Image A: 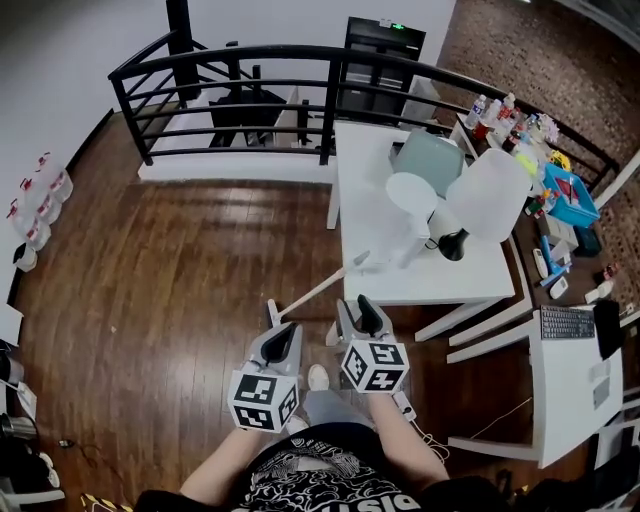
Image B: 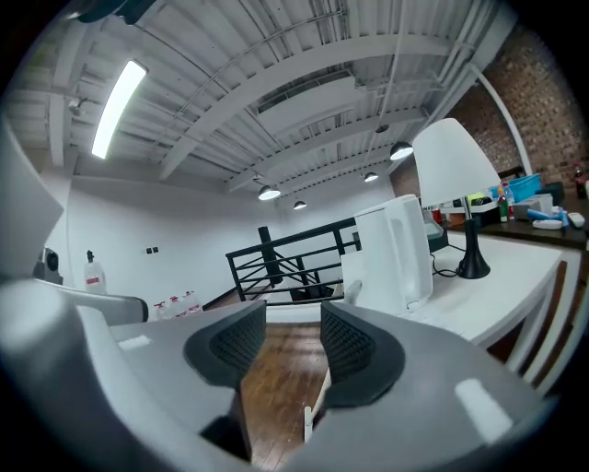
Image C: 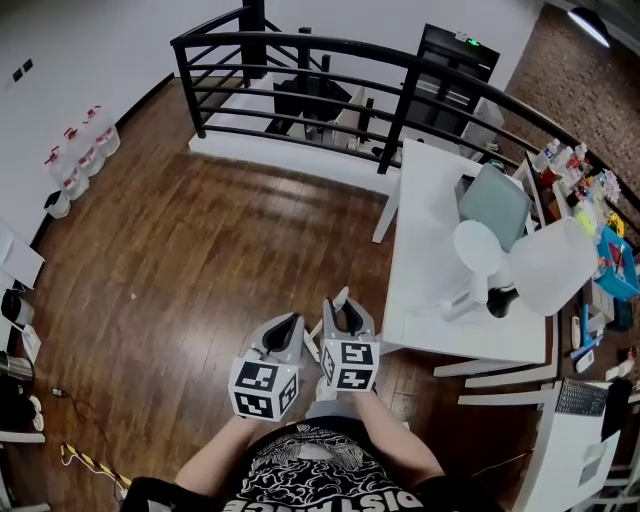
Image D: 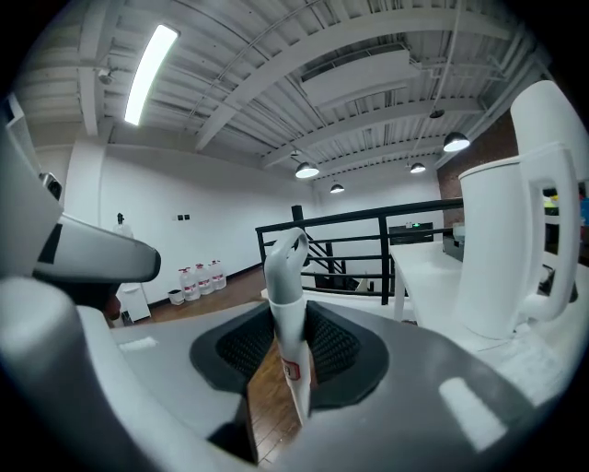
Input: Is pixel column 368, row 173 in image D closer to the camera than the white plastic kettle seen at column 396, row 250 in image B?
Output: Nope
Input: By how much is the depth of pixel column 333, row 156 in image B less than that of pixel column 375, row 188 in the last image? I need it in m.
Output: 0.75m
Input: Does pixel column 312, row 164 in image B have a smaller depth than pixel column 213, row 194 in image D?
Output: Nope
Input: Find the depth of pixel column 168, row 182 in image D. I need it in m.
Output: Approx. 1.81m
